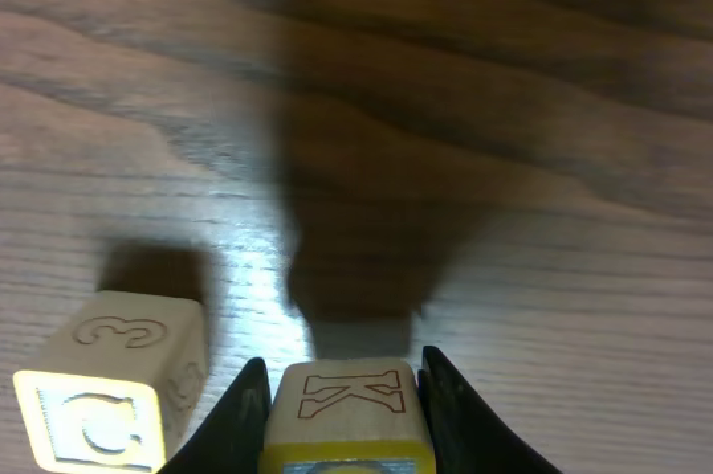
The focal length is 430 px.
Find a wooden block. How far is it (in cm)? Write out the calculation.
Location: (346, 426)
Opposite edges: (269, 416), (423, 416)
Span in the image = 423 - 269 = 154 px
Actual span ≈ 2.9 cm
Depth = focal length × actual span / span in the image = 430 × 2.9 / 154 = 8.1 cm
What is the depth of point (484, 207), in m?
0.097
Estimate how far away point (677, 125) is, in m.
0.088
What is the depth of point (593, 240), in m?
0.099
